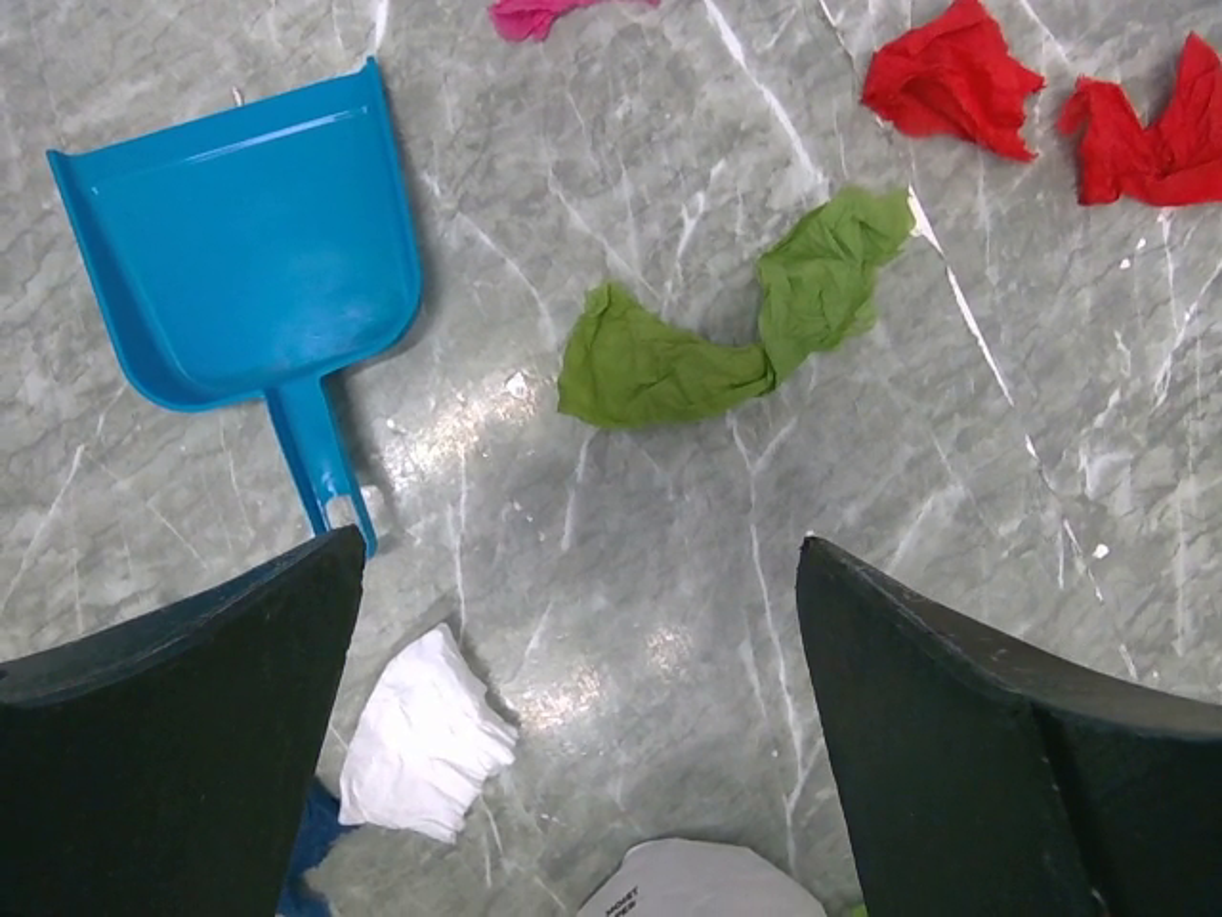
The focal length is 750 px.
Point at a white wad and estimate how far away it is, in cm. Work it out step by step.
Pixel: (430, 736)
Opposite edges: (366, 825), (477, 676)
Span in the image = √((477 − 366)² + (825 − 676)²) = 186 px
Real span ≈ 7.3 cm
Depth = focal length × real span ÷ span in the image = 750 × 7.3 ÷ 186 = 29.4 cm
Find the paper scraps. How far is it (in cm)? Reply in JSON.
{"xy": [1146, 134], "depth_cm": 29.4}
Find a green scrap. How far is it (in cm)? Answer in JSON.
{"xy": [795, 302], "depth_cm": 29.0}
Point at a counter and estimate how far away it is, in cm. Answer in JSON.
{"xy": [955, 478], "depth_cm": 31.2}
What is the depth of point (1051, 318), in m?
0.309
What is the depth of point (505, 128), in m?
0.293
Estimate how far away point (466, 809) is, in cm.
30.1
